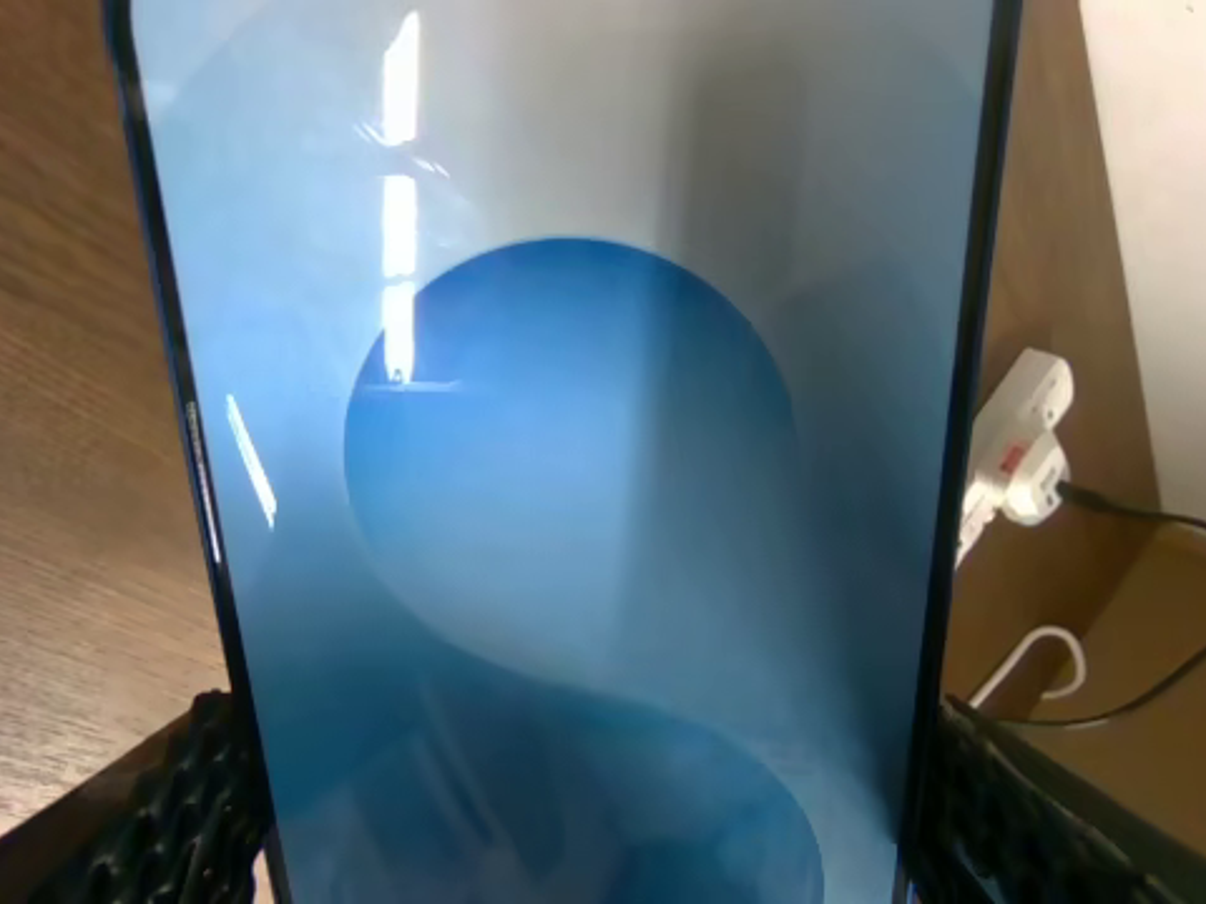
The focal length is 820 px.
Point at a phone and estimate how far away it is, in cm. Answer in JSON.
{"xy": [571, 237], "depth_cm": 7.3}
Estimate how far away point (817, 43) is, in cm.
6.8
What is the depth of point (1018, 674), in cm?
77.2
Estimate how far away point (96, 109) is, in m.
0.208
